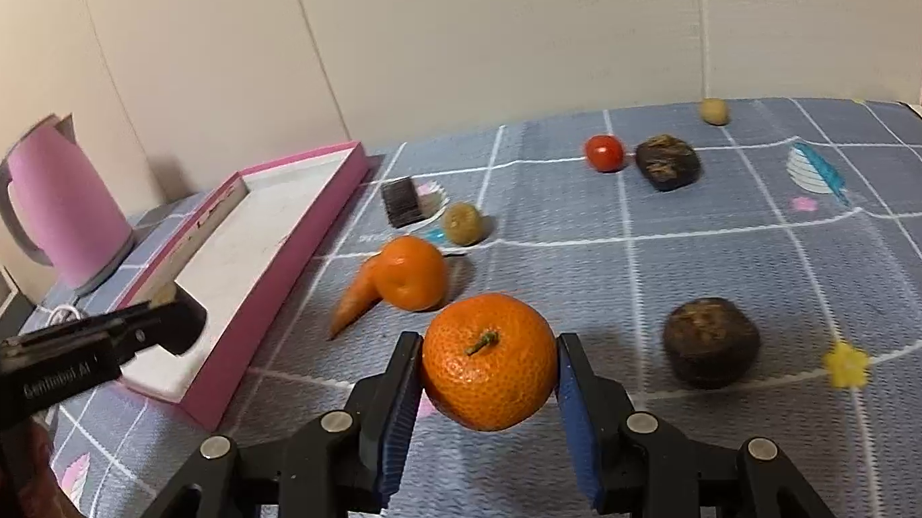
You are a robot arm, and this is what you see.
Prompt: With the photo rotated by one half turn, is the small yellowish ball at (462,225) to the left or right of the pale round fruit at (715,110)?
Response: right

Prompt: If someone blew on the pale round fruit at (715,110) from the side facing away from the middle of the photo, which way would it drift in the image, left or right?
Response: left

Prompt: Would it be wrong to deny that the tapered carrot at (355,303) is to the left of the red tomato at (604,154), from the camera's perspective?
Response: yes

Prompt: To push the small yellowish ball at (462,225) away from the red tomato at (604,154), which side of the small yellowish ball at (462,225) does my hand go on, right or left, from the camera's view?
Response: right

